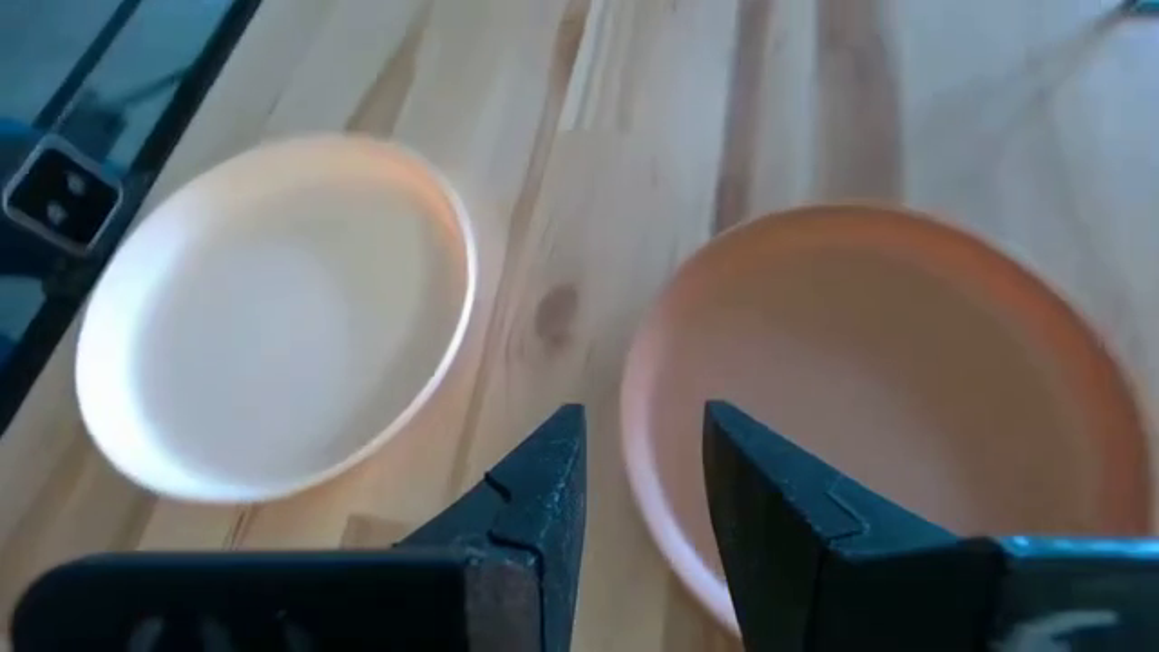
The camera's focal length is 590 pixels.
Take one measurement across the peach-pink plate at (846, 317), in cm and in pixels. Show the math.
Real size ~ 18.7 cm
Opposite edges: (625, 454), (1098, 340)
Size in the image = sqrt((1098 - 625)**2 + (454 - 340)**2) = 487 px
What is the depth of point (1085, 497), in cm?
21.6
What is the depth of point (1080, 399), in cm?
22.3
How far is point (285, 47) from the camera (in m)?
0.38
